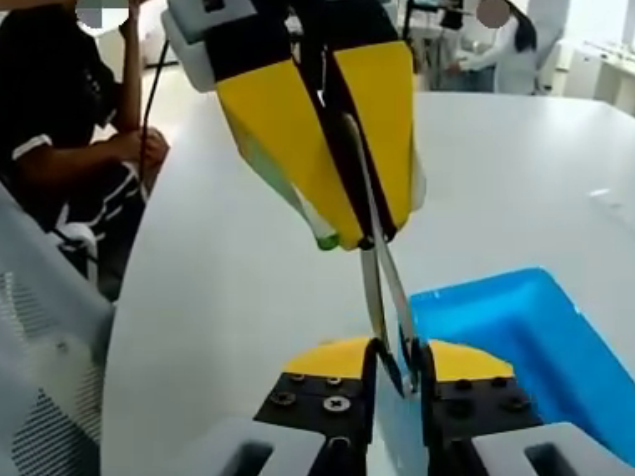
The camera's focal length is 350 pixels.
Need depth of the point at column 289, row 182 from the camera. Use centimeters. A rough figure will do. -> 8 centimeters
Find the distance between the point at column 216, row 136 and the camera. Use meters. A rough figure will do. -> 0.53 meters
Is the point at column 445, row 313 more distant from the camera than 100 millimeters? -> yes
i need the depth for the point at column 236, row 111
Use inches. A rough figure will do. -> 3 inches
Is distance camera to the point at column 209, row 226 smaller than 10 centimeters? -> no
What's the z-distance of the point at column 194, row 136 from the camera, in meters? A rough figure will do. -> 0.54 meters
